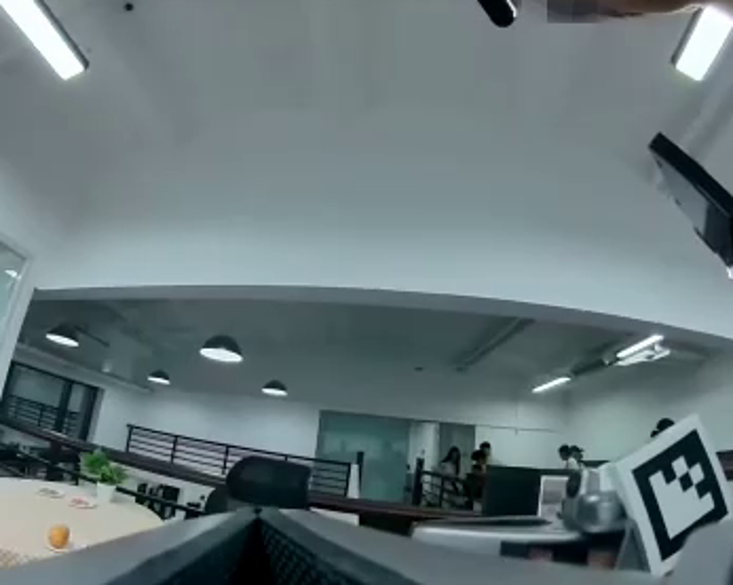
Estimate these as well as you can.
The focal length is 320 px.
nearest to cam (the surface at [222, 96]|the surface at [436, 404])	surface at [222, 96]
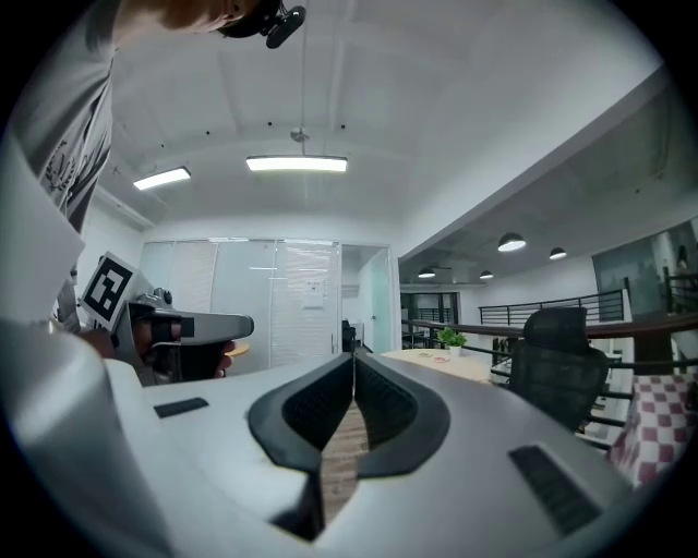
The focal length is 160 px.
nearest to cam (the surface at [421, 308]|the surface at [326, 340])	surface at [326, 340]
